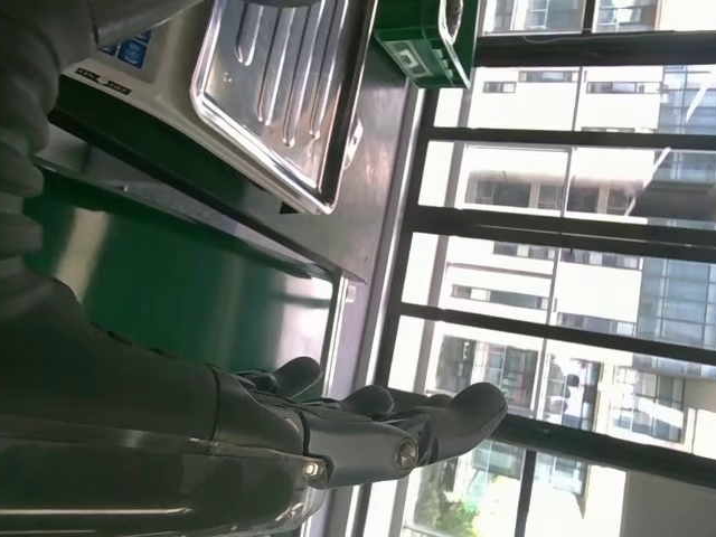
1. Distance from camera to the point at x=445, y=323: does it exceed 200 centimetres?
Yep.
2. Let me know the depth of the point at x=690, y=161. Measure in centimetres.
245.0 centimetres.
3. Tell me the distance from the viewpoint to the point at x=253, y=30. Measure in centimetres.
40.2 centimetres.
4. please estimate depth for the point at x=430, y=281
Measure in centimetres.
290.4 centimetres.
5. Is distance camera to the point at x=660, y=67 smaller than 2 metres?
Nope.
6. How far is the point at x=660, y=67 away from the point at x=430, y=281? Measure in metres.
1.758 metres.
